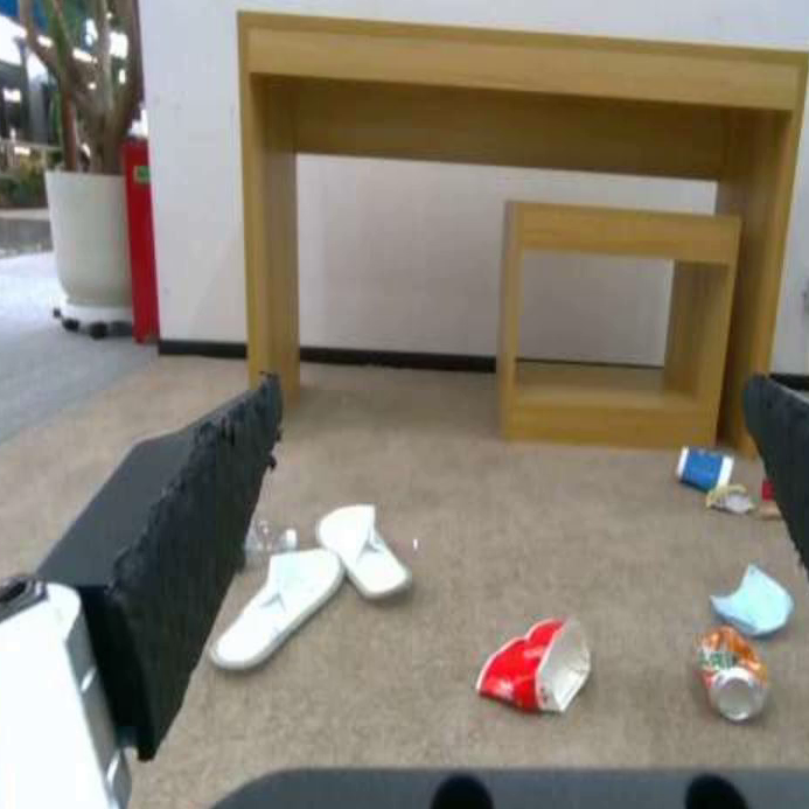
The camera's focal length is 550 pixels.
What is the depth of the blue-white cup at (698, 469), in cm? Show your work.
Physical size: about 11.4 cm
Edges: (677, 465), (729, 475)
Size in pixels = sqrt((729 - 677)^2 + (475 - 465)^2) = 53 px
Distance from the camera = focal length * physical size / size in pixels = 550 * 11.4 / 53 = 118.3 cm
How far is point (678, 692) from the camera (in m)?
0.739
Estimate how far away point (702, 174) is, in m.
1.661
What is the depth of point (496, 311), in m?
2.000
